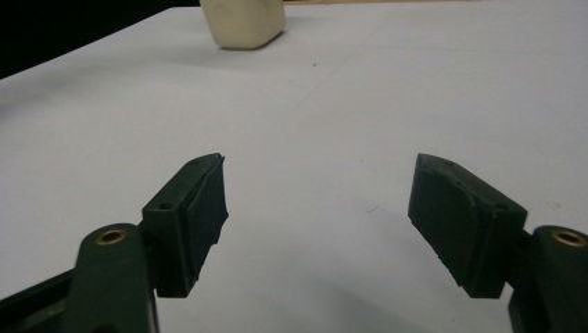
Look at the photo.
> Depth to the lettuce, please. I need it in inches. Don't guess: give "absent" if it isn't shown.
absent
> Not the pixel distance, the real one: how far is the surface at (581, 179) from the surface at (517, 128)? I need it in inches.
1.8
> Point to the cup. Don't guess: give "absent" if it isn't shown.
(241, 21)
